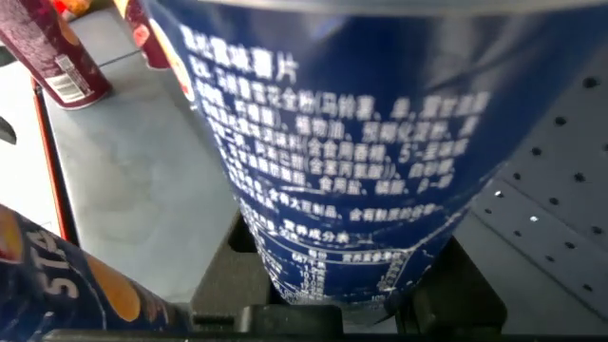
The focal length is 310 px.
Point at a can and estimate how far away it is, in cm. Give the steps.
Pixel: (39, 37)
Endpoints: (28, 68), (72, 32)
Span in pixels = √((72 - 28)² + (68 - 32)²) = 57 px
True span ≈ 6.1 cm
Distance from the camera = focal length × true span / span in pixels = 310 × 6.1 / 57 = 33.2 cm
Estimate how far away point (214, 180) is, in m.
0.298
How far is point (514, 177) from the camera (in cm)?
21.1
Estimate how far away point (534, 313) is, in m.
0.206
